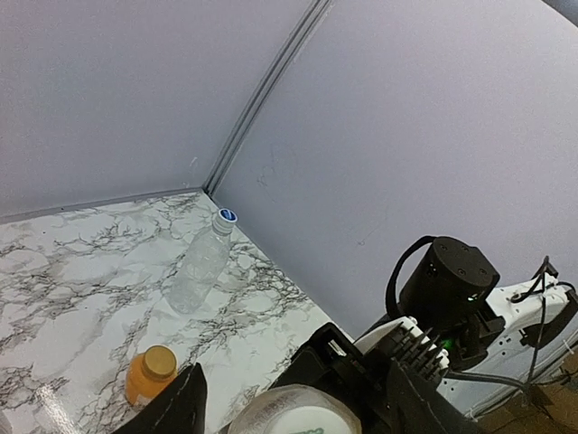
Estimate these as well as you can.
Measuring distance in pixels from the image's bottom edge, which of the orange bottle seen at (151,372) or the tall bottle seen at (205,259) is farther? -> The tall bottle
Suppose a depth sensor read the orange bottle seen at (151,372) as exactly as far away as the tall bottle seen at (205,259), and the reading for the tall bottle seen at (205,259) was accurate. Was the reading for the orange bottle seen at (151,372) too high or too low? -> Too high
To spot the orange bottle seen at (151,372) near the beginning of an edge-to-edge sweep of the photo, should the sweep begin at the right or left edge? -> Left
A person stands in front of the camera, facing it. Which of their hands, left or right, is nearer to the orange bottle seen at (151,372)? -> Right
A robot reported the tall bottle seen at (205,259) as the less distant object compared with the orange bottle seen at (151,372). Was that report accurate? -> No
